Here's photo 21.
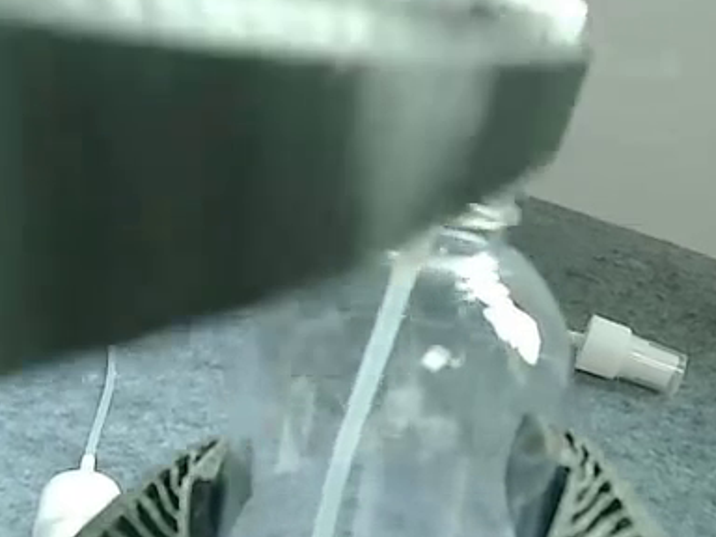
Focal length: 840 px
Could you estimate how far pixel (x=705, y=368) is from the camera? 361 millimeters
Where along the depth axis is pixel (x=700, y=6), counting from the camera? 400 millimeters
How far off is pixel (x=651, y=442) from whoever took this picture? 317 millimeters
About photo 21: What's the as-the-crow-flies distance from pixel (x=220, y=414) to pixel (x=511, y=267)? 217 millimeters
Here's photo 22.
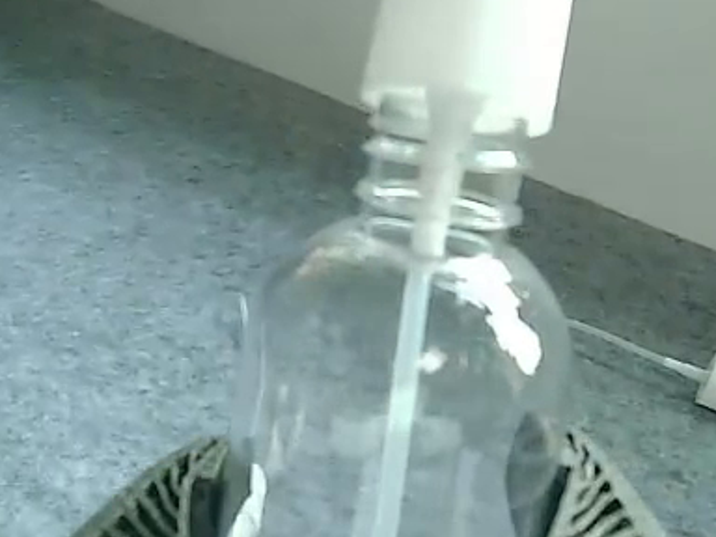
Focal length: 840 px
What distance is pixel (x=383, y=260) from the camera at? 94 millimeters
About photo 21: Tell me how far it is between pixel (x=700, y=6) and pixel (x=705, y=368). 172 millimeters
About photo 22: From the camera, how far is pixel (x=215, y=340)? 347 millimeters
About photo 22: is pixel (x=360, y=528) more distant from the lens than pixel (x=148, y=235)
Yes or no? no
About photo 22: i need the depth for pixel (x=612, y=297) 410 millimeters
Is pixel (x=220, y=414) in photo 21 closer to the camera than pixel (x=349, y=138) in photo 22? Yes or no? yes
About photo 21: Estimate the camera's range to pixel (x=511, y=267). 102 millimeters
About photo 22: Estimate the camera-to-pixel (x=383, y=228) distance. 96 millimeters
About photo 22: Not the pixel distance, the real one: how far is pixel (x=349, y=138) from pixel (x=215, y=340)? 223 millimeters
